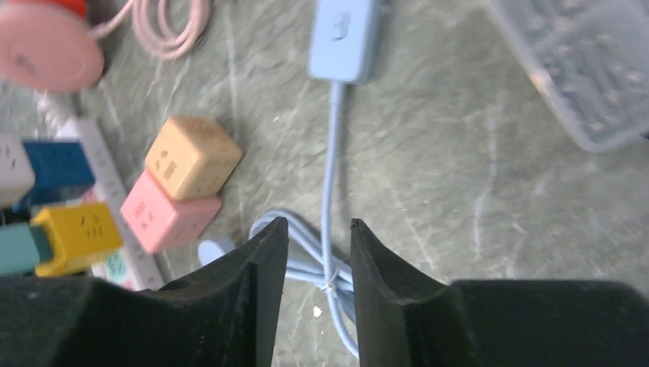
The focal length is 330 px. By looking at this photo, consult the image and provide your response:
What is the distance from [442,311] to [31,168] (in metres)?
0.435

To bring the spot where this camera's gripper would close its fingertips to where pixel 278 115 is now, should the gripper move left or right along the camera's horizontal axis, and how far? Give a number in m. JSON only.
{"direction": "left", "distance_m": 0.042}

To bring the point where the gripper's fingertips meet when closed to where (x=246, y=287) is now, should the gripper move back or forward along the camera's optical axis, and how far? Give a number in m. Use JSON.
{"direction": "back", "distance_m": 0.073}

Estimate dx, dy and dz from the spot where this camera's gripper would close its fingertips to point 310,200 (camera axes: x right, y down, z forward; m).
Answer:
(-0.012, -0.002, 0.149)

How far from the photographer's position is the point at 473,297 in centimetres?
3.2

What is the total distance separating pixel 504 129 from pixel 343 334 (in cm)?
20.3

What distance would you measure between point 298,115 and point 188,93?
13.6 centimetres

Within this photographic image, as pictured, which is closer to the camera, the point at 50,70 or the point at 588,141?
the point at 588,141

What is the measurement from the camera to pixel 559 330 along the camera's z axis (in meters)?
0.030

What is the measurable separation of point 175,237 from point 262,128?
13.5 centimetres

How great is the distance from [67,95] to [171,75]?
197 millimetres

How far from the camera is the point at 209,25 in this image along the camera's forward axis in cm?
32.8

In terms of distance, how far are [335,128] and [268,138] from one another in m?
0.076

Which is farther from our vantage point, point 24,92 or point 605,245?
point 24,92

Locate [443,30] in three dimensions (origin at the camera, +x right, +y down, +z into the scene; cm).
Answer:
(8.2, -10.9, 23.8)

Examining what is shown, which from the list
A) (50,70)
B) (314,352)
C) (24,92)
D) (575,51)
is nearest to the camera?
(575,51)

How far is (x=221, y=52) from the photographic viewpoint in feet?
1.064

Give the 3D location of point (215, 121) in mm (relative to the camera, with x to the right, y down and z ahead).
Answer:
(-117, -61, 336)

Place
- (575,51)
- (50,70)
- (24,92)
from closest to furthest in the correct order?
(575,51) < (50,70) < (24,92)

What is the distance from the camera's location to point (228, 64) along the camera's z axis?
0.323 metres

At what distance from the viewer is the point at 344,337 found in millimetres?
277

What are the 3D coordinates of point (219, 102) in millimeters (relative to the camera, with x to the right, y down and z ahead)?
(-111, -80, 332)

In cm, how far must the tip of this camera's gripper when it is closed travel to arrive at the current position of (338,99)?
14.1

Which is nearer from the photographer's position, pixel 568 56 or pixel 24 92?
pixel 568 56

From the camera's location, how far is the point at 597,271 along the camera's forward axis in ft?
0.700

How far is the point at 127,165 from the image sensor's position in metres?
0.402

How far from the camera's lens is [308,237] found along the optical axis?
30.2 cm
